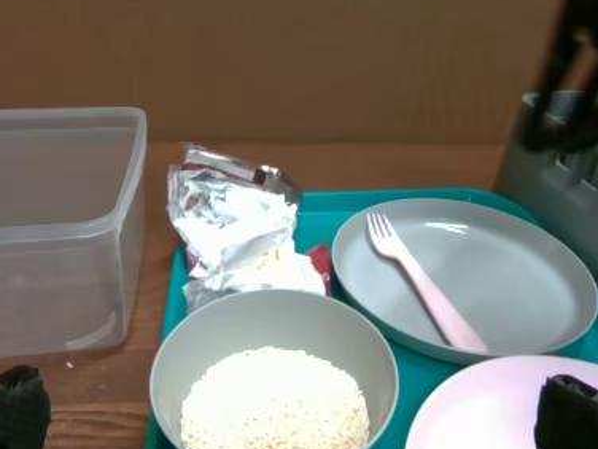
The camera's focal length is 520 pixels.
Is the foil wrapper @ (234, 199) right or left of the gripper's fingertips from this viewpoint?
left

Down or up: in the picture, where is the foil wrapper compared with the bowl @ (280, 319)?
up

